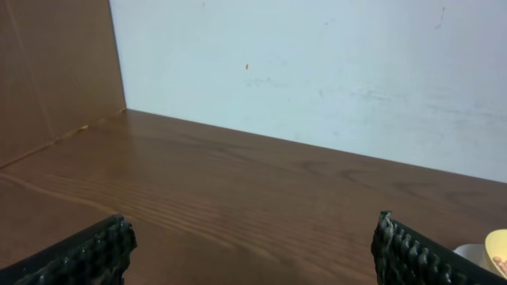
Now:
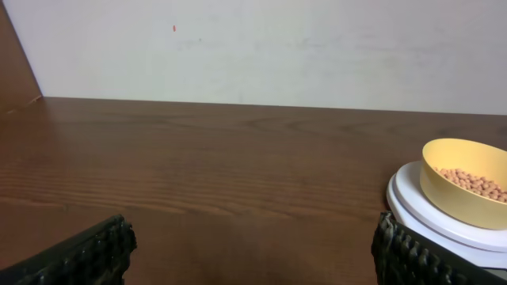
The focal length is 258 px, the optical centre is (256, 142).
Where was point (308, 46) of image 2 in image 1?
[372, 97]
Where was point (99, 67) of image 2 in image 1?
[176, 91]
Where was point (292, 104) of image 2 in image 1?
[347, 150]
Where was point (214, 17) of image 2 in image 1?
[284, 61]
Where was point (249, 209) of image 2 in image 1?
[294, 258]
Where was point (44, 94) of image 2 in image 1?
[128, 107]
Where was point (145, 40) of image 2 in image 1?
[219, 73]
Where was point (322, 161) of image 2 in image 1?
[371, 220]
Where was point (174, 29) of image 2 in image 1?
[247, 67]
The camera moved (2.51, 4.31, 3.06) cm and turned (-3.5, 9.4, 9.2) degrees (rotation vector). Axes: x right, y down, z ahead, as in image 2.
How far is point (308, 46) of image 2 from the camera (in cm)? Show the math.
In image 1: (372, 97)
Lens distortion: small
Corrected for the turn = (372, 97) rotated by (3.5, -9.4, -9.2) degrees = (316, 70)
Disparity in y = 70 - 46 = 24 px
Pixels from centre = 70 - 142 = -72 px
Depth = (focal length * move down - pixels from centre * move ahead) / disparity = (258 * 4.31 - (-72) * 3.06) / 24 = (1111.98 - (-220.32)) / 24 = 1332.3 / 24 = 55.5 cm
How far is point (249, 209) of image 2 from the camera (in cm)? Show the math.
In image 1: (294, 258)
Lens distortion: small
Corrected for the turn = (294, 258) rotated by (3.5, -9.4, -9.2) degrees = (267, 234)
Disparity in y = 234 - 209 = 25 px
Pixels from centre = 234 - 142 = 92 px
Depth = (focal length * move down - pixels from centre * move ahead) / disparity = (258 * 4.31 - 92 * 3.06) / 25 = (1111.98 - 281.52) / 25 = 830.46 / 25 = 33.2 cm
